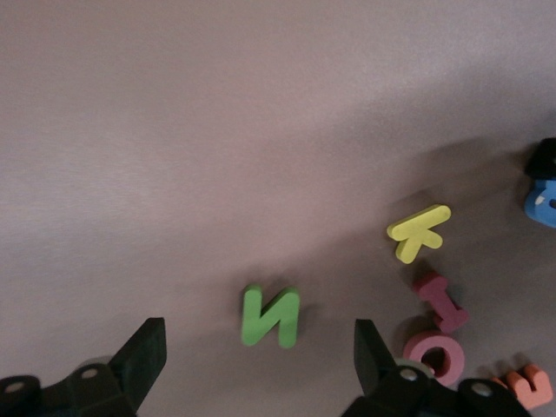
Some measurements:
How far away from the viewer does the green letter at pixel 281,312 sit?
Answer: 18.0 centimetres
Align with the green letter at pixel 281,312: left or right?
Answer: right
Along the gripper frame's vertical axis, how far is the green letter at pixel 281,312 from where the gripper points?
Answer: up: 0.7 centimetres
